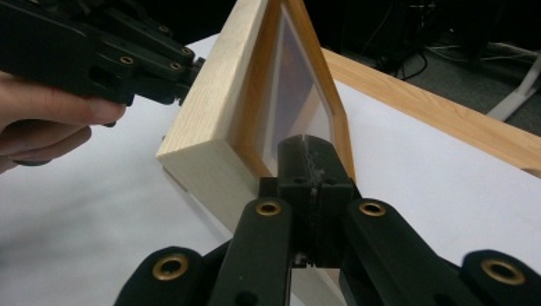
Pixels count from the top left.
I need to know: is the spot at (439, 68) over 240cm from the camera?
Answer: No
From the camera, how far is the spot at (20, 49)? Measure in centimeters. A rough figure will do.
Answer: Maybe 12cm.
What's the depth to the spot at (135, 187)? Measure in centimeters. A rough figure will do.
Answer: 32cm from the camera.
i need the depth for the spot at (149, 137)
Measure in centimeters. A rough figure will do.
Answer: Around 37cm.
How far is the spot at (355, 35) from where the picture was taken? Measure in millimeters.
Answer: Depth: 1494mm.
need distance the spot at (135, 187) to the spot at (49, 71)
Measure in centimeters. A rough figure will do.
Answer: Somewhere around 21cm.
